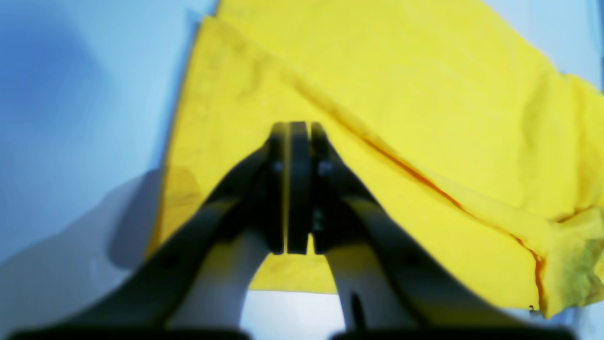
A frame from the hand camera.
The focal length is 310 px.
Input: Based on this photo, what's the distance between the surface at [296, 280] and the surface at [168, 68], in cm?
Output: Roughly 15.7 cm.
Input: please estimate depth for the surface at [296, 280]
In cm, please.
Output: Roughly 20.9 cm.
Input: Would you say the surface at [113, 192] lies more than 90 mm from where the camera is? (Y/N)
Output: Y.
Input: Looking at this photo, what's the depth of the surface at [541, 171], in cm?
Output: Roughly 38.9 cm.
